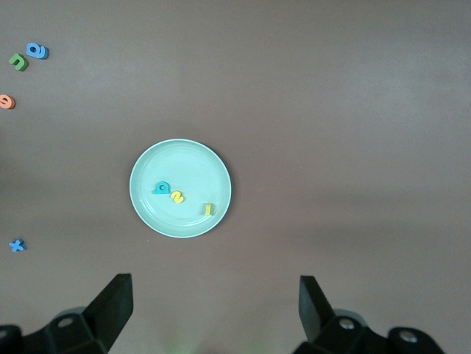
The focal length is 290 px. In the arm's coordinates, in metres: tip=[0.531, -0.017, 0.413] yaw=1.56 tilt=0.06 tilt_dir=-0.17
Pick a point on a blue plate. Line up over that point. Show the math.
Blue plate: at (184, 166)
Going straight down, the gripper lands at: (231, 172)
Gap right in the image ~ -0.093 m
Gap up in the image ~ 0.014 m
Image right, in the arm's axes = (cos(yaw), sin(yaw)) = (cos(1.56), sin(1.56)) = (0.011, 1.000)
Image up, in the arm's axes = (-sin(yaw), cos(yaw)) = (-1.000, 0.011)
Move = gap right * image right + gap up * image up = -0.093 * (0.011, 1.000) + 0.014 * (-1.000, 0.011) = (-0.015, -0.093) m
Target = tip + move = (0.531, -0.017) + (-0.015, -0.093) = (0.516, -0.110) m
Distance to move = sqrt((-0.015)**2 + (-0.093)**2) = 0.094 m
Already lined up (within 0.02 m)? 0.094 >= 0.02, so no
